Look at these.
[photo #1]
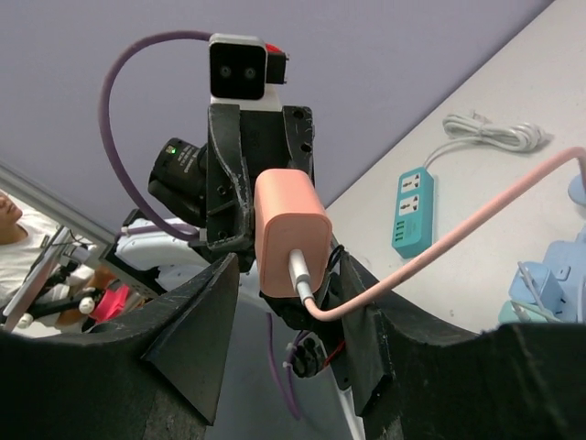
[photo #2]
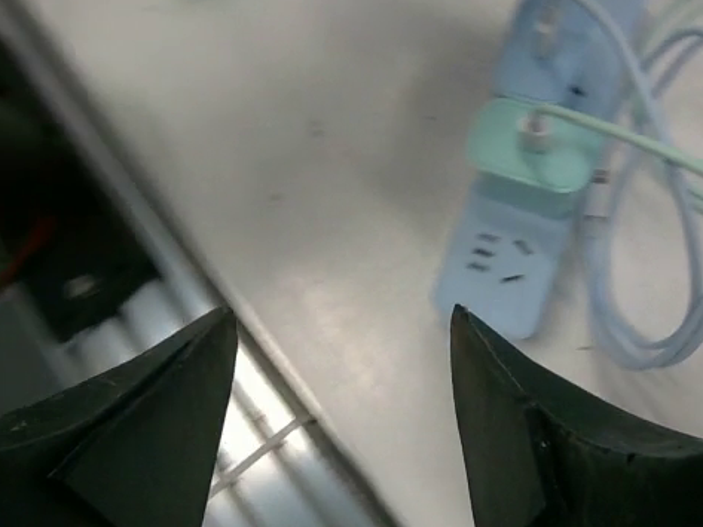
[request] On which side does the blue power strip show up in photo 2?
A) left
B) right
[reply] B
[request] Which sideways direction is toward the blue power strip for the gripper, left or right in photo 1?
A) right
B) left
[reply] A
